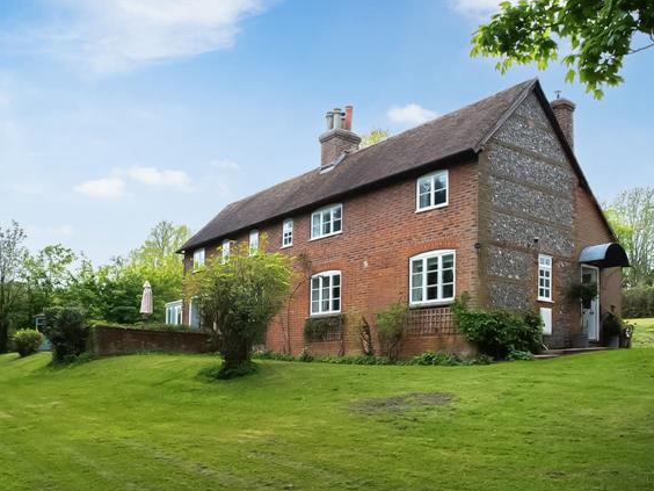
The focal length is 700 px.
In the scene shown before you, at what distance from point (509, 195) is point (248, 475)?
583 inches

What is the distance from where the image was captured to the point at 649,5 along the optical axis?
25.2 feet

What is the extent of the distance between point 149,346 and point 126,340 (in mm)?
917

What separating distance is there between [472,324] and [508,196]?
14.5ft

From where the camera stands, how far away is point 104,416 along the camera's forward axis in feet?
45.9

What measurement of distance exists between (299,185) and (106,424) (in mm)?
19200

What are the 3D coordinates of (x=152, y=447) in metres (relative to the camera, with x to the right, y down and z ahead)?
(-2.57, 2.97, 10.39)

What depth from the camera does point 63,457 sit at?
393 inches

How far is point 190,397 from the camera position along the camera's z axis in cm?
1567

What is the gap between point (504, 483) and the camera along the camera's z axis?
7.70 meters

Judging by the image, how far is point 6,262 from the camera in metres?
43.3

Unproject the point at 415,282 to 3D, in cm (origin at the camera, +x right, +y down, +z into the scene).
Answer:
(273, 114, 2165)

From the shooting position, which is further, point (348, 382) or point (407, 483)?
point (348, 382)

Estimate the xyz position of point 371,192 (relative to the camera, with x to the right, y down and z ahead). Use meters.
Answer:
(1.52, -1.82, 24.01)

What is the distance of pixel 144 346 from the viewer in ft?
87.3

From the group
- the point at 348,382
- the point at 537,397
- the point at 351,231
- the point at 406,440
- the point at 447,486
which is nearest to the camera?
the point at 447,486

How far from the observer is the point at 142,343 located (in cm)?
2656

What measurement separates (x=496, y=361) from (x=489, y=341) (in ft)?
1.79

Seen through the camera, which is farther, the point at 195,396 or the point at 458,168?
the point at 458,168

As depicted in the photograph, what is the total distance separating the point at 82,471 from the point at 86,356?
673 inches

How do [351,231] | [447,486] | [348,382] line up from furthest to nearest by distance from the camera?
[351,231] > [348,382] > [447,486]

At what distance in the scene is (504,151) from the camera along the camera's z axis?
21269 millimetres

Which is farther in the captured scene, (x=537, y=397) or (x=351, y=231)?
(x=351, y=231)
